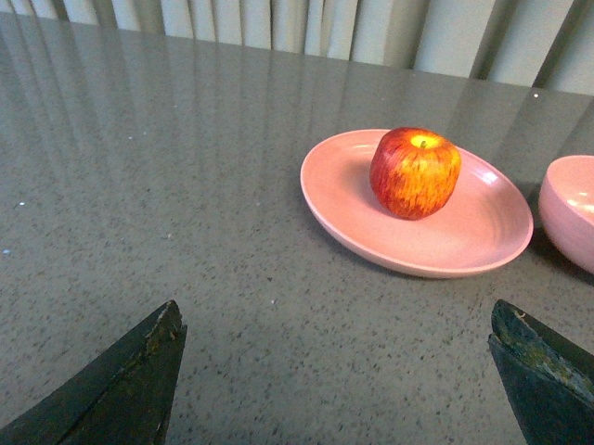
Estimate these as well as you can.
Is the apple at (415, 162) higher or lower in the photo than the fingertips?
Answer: Higher.
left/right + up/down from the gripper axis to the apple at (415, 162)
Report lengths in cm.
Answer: Right 8.1 cm / down 2.7 cm.
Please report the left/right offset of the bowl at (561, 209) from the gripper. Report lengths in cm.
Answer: Right 18.7 cm.
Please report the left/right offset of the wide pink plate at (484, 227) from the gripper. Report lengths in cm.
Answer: Right 15.2 cm.
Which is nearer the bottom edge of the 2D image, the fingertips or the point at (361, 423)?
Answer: The point at (361, 423).
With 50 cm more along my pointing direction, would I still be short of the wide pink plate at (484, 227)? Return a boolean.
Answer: False
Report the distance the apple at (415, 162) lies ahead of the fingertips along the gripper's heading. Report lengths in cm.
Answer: 18.8 cm.
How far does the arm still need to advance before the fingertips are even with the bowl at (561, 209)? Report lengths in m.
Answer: 0.164 m.
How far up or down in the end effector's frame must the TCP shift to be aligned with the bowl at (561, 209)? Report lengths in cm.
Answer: Down 5.4 cm.
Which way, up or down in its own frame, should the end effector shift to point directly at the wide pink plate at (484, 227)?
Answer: Down.
